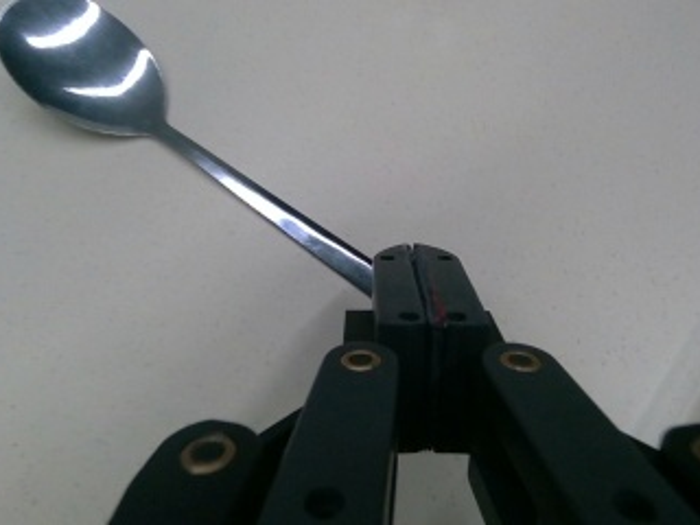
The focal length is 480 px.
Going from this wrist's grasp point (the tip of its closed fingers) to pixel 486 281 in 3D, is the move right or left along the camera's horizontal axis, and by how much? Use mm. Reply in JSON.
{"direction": "right", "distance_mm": 23}

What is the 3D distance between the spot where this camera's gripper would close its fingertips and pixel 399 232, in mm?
24

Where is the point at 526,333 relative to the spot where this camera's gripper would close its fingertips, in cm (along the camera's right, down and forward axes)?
(3.1, 1.0, 0.5)

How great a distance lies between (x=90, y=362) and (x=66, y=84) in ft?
0.273

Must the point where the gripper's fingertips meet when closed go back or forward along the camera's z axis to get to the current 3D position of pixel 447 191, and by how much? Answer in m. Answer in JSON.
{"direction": "forward", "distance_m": 0.023}

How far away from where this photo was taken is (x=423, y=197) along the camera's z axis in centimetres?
13.5

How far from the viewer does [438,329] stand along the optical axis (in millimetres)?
79

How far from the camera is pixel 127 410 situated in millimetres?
113

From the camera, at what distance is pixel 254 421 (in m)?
0.111

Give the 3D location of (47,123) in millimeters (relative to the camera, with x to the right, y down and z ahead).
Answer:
(-94, -43, 149)

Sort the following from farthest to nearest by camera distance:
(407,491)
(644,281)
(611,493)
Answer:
(644,281)
(407,491)
(611,493)

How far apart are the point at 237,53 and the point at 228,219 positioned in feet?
0.209

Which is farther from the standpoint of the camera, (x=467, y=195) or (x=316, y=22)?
(x=316, y=22)

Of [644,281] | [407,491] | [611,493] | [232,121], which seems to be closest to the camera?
[611,493]

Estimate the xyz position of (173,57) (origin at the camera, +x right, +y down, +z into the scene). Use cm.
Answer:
(-5.8, -6.8, 15.9)

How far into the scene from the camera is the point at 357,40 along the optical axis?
0.161 m

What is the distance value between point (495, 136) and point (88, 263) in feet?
0.399

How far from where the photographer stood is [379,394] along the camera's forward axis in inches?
2.55

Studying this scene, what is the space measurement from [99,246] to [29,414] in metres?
0.044

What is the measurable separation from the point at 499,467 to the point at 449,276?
3.7cm

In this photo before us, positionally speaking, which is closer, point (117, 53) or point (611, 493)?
point (611, 493)

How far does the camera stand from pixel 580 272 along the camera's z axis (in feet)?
0.409

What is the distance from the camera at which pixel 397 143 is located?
0.468 feet

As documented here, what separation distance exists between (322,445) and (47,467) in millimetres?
87

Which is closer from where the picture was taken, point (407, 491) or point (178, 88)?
point (407, 491)

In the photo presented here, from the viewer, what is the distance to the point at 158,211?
0.135 metres

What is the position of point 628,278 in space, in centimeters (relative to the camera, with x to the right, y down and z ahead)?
(7.4, 0.4, 12.4)
